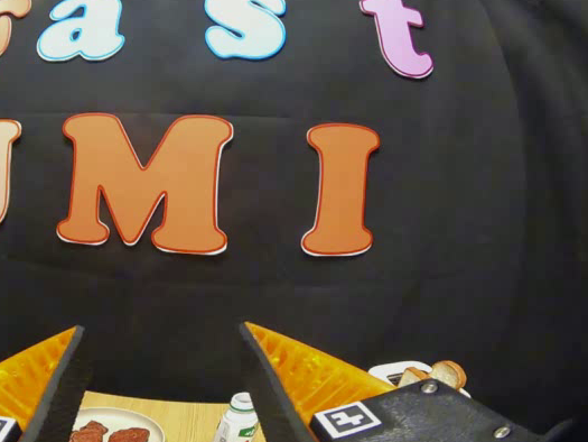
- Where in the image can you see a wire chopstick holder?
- I can't tell, because I don't see any wire chopstick holder.
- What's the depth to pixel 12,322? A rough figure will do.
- 24 inches
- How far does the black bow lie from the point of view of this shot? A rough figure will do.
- I can't find the black bow in this picture.
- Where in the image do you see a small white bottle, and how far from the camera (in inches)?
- 232,434, 16 inches
